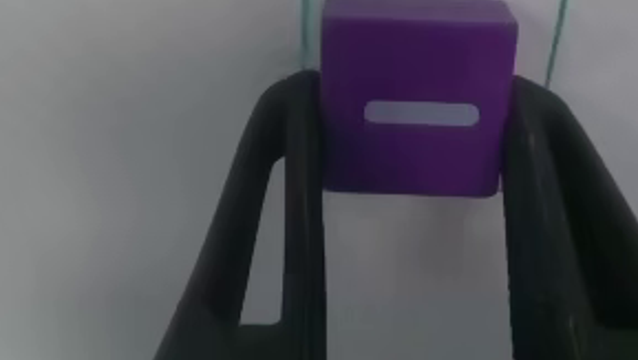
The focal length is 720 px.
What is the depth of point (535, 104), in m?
0.110
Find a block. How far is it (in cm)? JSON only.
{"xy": [418, 49], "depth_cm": 10.8}
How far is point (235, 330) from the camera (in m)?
0.079
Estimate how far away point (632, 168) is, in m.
0.137
